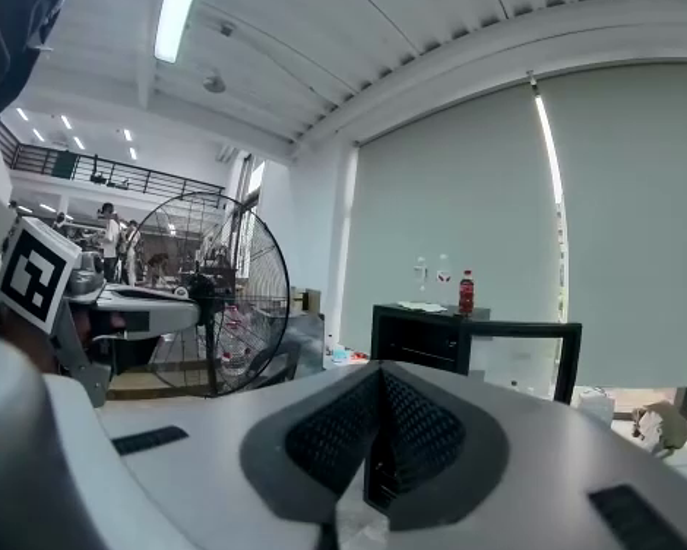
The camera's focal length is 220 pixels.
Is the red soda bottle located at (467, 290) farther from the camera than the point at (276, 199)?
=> No.
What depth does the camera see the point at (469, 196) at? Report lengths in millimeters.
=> 1316 mm.
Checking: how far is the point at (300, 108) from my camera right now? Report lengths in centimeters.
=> 223.6 cm.
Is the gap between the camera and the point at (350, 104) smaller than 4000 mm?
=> Yes.
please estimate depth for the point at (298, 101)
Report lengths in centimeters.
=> 210.8 cm.
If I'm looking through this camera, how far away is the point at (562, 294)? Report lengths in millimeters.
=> 869 mm.
